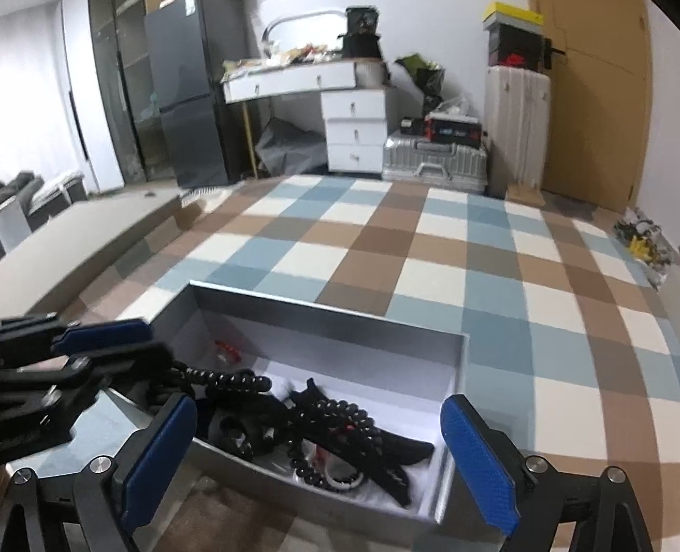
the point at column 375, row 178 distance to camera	66.6 inches
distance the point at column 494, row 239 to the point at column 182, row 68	81.6 inches
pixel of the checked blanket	column 493, row 269
